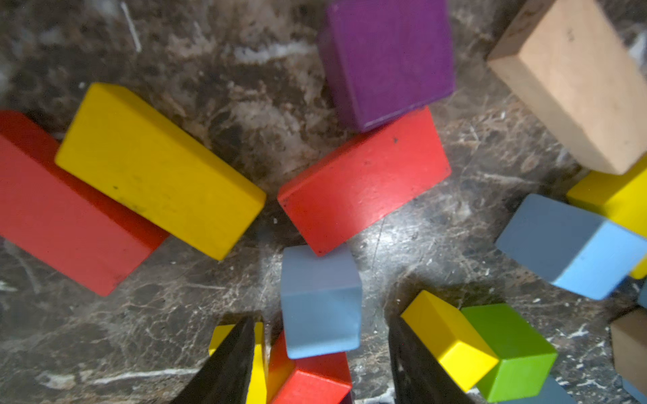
(1) A cursor meant for the brick seen at <126, 150> was placed on the light blue block seen at <320, 281> by mistake. Which direction, as seen in this photo, corrects it: left or right?
Solution: left
(2) Pulling a blind down over this picture from the top, which disappears first: the light blue block seen at <320, 281> or the brick seen at <126, 150>?
Solution: the brick
(3) If a strip of tape covers one side edge of the picture far enough to hide the light blue block seen at <320, 281> but not the brick seen at <126, 150>, which edge is it on: left or right?
Solution: right
(4) If you scatter-plot the objects' pixel coordinates on matplotlib's default y-up axes without inverting them, which of the light blue block seen at <320, 281> or the brick seen at <126, 150> is plotted lower?
Solution: the brick
